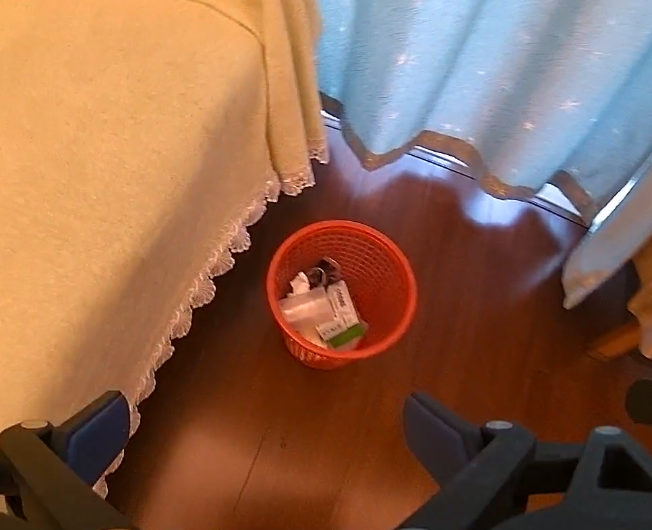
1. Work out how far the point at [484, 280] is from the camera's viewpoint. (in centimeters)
Looks like 91.6 centimeters.
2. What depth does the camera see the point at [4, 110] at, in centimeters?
Roughly 46.6 centimeters.
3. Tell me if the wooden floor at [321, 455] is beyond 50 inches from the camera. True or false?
false
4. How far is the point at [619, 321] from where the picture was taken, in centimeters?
Depth: 92.2 centimeters.
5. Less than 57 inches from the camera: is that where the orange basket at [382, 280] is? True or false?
true
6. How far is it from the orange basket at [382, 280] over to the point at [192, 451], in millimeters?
About 411 millimeters apart.
